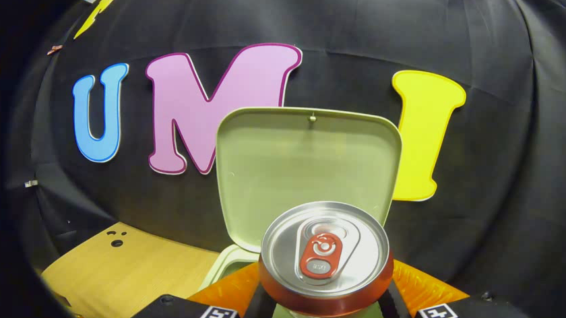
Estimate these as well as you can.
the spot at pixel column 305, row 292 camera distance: 7.0 centimetres.
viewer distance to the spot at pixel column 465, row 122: 31.2 centimetres.
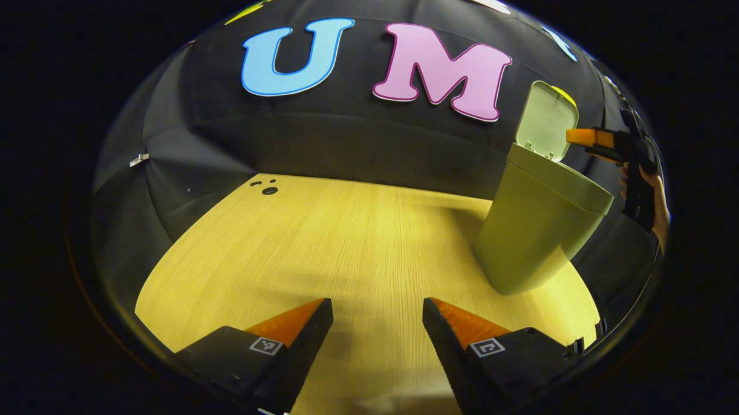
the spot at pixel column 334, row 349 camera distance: 19.6 centimetres.
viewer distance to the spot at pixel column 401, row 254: 39.3 centimetres.
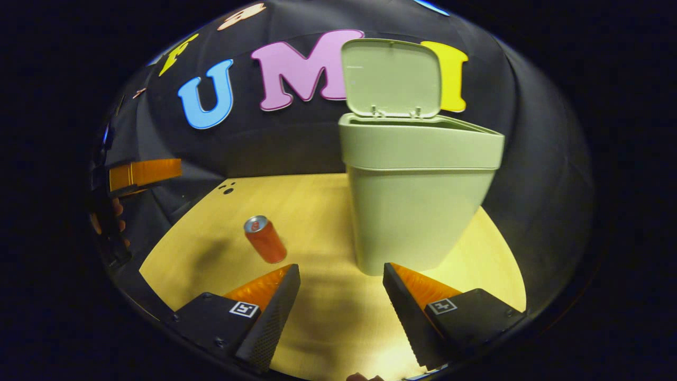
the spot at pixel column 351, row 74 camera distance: 23.0 centimetres.
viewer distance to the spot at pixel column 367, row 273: 29.2 centimetres.
